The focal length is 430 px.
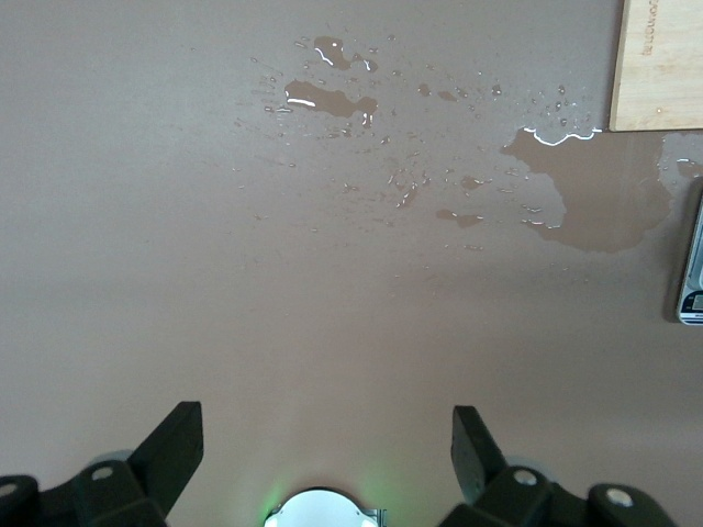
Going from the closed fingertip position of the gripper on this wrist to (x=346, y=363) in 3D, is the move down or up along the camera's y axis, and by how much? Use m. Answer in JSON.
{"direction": "down", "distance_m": 0.080}

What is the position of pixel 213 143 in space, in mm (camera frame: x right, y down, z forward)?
(-185, -164, 557)

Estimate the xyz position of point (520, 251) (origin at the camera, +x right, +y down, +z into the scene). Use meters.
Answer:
(0.226, -0.022, 0.581)

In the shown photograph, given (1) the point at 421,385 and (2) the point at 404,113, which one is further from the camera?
(1) the point at 421,385

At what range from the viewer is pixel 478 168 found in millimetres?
554

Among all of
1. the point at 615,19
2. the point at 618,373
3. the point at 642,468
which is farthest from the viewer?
the point at 642,468

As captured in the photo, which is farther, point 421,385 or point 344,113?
point 421,385

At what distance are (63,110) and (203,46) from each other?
20.7cm

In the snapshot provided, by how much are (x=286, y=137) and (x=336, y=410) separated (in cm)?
40.7

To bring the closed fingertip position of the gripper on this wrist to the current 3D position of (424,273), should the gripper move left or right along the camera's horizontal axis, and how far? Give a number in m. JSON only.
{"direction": "right", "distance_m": 0.107}

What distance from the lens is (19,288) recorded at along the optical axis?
0.620 metres

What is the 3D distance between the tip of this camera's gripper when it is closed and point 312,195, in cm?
43.9

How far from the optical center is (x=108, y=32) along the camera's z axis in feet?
1.725

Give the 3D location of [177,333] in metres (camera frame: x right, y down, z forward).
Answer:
(-0.264, 0.097, 0.632)

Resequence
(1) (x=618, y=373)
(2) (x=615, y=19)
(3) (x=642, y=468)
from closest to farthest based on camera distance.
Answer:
(2) (x=615, y=19) < (1) (x=618, y=373) < (3) (x=642, y=468)

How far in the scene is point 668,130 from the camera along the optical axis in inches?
20.86

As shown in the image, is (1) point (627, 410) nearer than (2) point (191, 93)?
No

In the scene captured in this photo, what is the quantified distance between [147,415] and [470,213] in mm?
582

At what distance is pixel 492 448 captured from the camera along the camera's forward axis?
0.119 m

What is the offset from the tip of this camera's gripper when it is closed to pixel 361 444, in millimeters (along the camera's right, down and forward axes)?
(21, 216, 507)

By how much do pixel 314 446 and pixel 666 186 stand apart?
0.624m

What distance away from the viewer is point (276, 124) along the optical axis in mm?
548

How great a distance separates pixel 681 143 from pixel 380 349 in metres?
0.478

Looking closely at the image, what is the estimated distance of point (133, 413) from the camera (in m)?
0.671

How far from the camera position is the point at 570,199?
22.04 inches

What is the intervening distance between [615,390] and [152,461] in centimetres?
69.4

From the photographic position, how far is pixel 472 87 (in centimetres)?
52.8
